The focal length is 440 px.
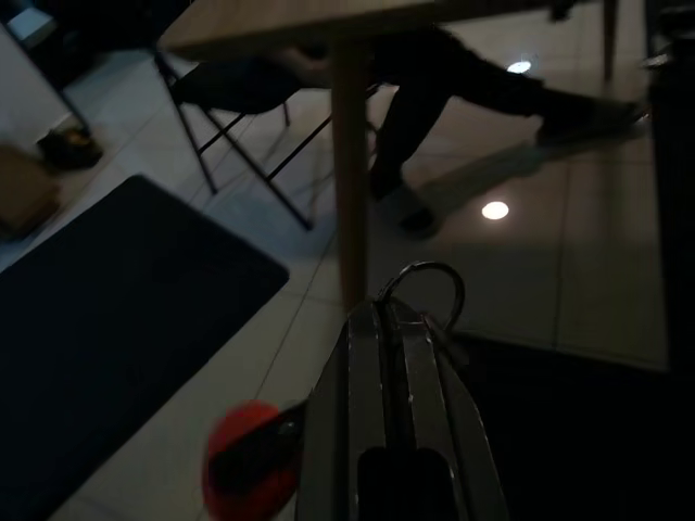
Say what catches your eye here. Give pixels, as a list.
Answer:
- keys (425, 267)

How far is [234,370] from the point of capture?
0.99 meters

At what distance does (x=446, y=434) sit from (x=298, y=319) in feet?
3.22

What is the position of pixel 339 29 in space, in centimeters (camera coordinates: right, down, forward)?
(-0.9, -17.8, 33.8)

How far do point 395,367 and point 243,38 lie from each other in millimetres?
351

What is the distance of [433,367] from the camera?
0.08 m

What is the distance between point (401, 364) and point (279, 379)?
926mm

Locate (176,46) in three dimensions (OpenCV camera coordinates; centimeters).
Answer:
(-14.6, -18.0, 36.6)

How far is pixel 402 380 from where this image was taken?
0.252 ft

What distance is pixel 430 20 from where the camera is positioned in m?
0.32

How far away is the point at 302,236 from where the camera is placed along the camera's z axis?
1.19 meters

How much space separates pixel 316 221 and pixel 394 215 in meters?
0.22

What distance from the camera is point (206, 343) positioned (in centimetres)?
103.0

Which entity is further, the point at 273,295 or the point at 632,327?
the point at 273,295

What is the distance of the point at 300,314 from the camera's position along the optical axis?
1045mm

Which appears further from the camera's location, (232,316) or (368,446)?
(232,316)

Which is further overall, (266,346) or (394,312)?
(266,346)

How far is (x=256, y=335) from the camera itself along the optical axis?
1.03 metres
